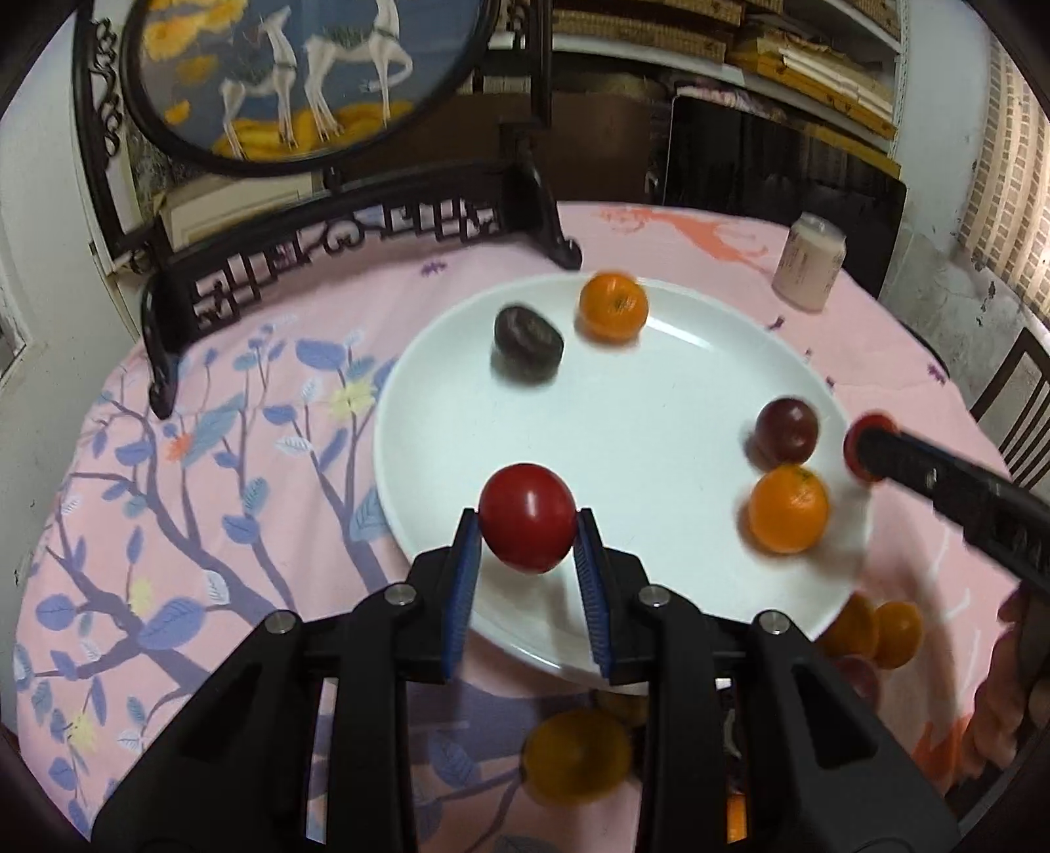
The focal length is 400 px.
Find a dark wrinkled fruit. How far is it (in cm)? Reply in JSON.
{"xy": [530, 344], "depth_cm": 21.6}
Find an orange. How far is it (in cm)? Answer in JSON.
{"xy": [789, 510], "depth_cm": 14.1}
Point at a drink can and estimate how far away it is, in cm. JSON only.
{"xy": [814, 250], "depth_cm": 28.9}
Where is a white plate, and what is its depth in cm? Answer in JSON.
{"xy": [643, 428], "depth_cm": 21.3}
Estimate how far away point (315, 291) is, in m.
0.317
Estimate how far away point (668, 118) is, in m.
0.779
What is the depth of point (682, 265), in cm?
37.0
